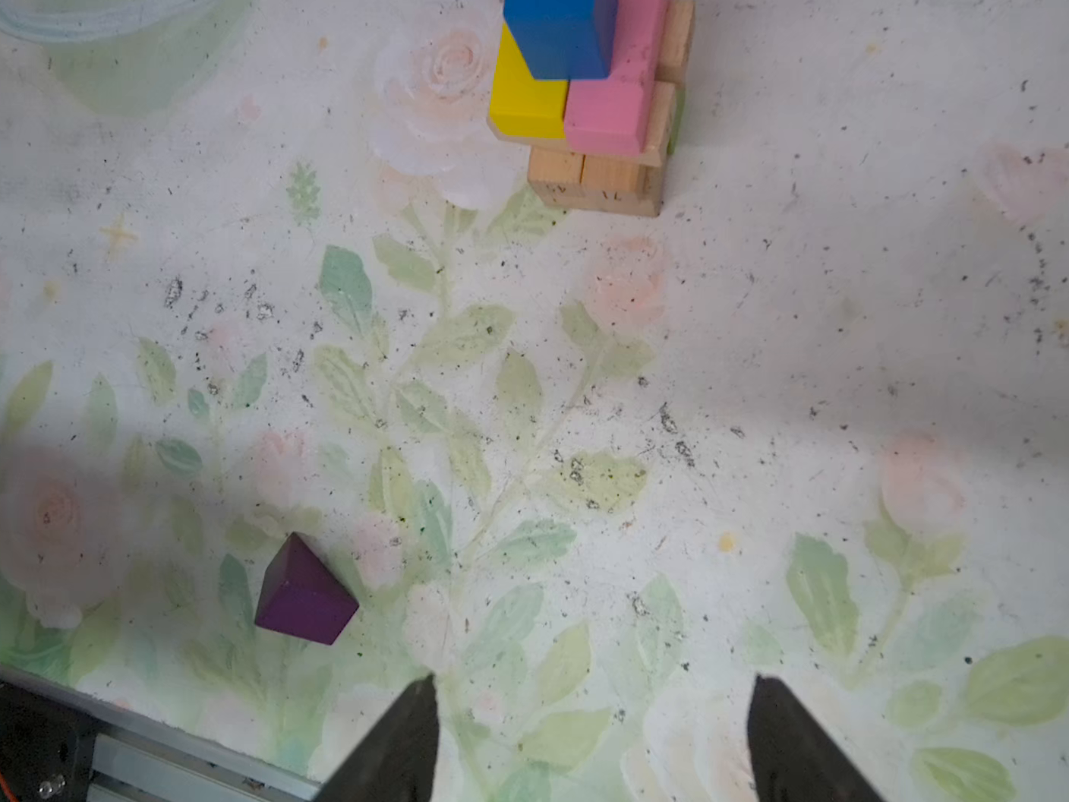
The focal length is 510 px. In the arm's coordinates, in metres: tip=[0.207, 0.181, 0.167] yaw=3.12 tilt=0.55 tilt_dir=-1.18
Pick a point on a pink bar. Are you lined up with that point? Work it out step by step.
Pink bar: at (605, 119)
Going straight down, the gripper lands at: (665, 536)
Error right in the image ≈ -0.014 m
Error up in the image ≈ 0.153 m
Image right, in the arm's axes = (cos(yaw), sin(yaw)) = (cos(3.12), sin(3.12)) = (-1.000, 0.022)
Image up, in the arm's axes = (-sin(yaw), cos(yaw)) = (-0.022, -1.000)
Move = error right × image right + error up × image up = -0.014 × (-1.000, 0.022) + 0.153 × (-0.022, -1.000) = (0.011, -0.153) m
New position = tip + move = (0.207, 0.181) + (0.011, -0.153) = (0.218, 0.028) m
Length of the move = √(0.011² + (-0.153)²) = 0.153 m
Lined up (within 0.02 m)? 0.153 ≥ 0.02, so no
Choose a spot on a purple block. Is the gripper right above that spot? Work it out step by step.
Purple block: at (307, 604)
Going straight down, the gripper lands at: (665, 536)
Error right in the image ≈ -0.185 m
Error up in the image ≈ -0.036 m
Image right, in the arm's axes = (cos(yaw), sin(yaw)) = (cos(3.12), sin(3.12)) = (-1.000, 0.022)
Image up, in the arm's axes = (-sin(yaw), cos(yaw)) = (-0.022, -1.000)
Move = error right × image right + error up × image up = -0.185 × (-1.000, 0.022) + (-0.036) × (-0.022, -1.000) = (0.186, 0.032) m
New position = tip + move = (0.207, 0.181) + (0.186, 0.032) = (0.393, 0.213) m
Length of the move = √(0.186² + 0.032²) = 0.189 m
Lined up (within 0.02 m)? 0.189 ≥ 0.02, so no
